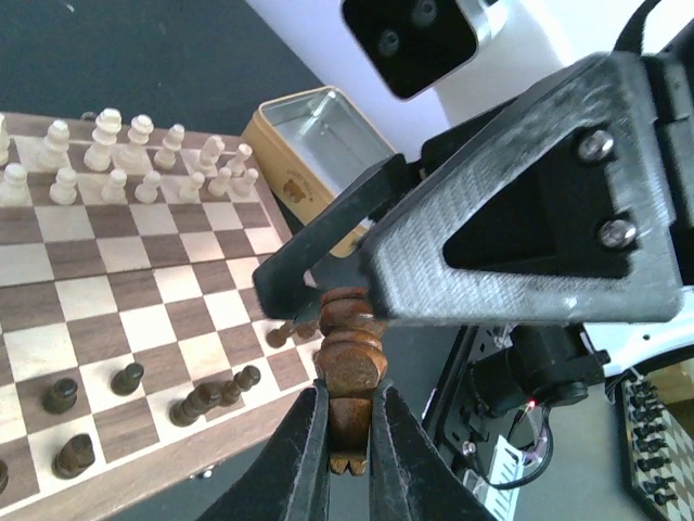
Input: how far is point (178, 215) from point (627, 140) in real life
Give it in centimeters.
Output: About 32.6 cm.
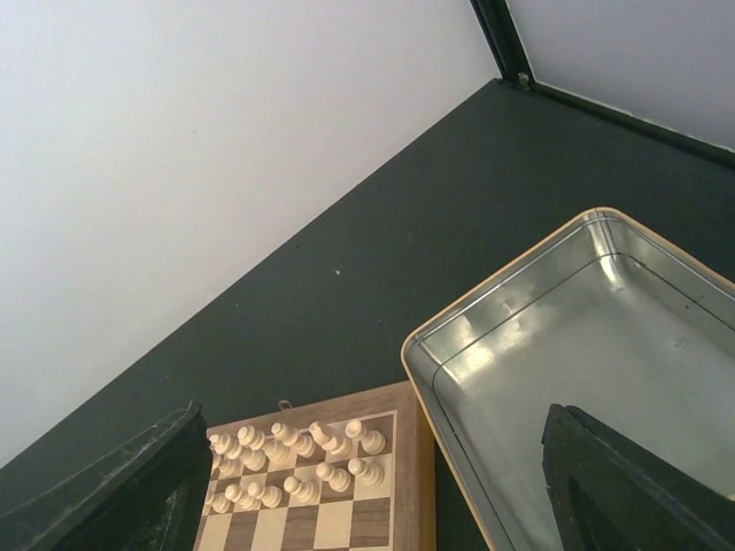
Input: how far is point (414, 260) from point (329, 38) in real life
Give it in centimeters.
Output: About 30.4 cm.
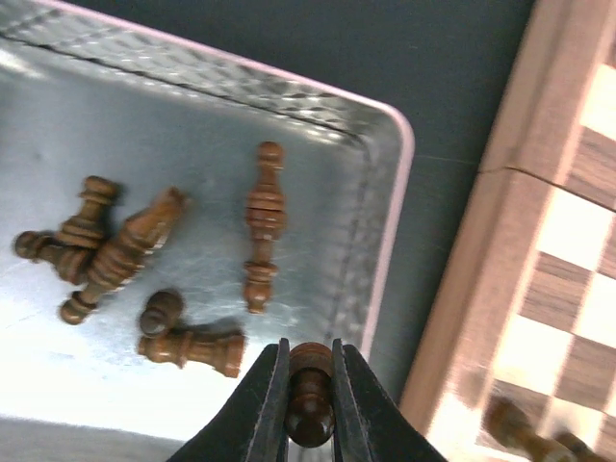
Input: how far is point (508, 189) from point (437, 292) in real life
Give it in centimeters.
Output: About 5.7 cm.
